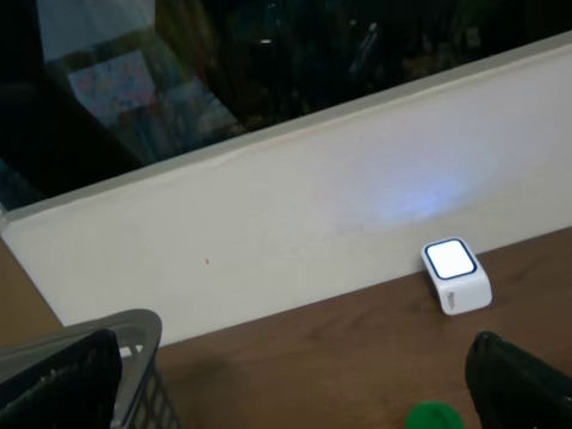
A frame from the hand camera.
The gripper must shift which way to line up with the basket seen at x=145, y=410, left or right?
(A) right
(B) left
(B) left
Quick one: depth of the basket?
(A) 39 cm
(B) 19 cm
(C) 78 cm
(A) 39 cm
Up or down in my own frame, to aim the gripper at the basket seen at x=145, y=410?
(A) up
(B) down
(B) down
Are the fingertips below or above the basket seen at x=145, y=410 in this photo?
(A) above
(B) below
(A) above
